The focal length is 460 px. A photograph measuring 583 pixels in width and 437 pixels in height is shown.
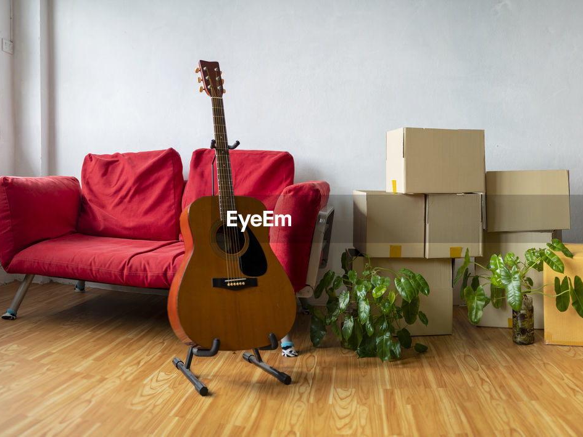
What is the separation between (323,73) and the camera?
2.72 m

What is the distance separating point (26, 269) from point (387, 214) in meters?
1.74

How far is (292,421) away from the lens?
1.33 meters

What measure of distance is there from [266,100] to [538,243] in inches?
67.3

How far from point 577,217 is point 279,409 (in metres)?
2.23

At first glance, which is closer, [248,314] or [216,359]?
[248,314]

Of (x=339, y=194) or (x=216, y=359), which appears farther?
(x=339, y=194)

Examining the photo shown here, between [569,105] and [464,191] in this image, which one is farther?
[569,105]

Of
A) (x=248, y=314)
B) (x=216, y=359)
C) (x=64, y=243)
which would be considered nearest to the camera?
(x=248, y=314)

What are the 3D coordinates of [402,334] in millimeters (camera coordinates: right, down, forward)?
(455, 474, 1845)

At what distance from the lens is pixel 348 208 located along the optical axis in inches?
107

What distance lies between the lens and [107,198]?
273 centimetres

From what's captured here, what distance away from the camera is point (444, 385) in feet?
5.04

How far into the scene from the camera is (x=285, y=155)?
2.49m

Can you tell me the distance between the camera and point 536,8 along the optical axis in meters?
2.58

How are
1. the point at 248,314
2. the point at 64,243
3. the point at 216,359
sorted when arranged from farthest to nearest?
the point at 64,243
the point at 216,359
the point at 248,314

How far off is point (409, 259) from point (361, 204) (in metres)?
0.33

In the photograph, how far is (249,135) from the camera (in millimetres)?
2802

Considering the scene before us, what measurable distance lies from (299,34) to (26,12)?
1.83 meters

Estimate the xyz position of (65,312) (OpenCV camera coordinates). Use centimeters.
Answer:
(-119, 50, 255)

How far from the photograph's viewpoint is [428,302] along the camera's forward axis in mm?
2064

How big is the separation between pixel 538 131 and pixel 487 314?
1.19 m

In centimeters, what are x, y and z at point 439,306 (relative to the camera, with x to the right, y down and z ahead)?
(68, 41, 206)
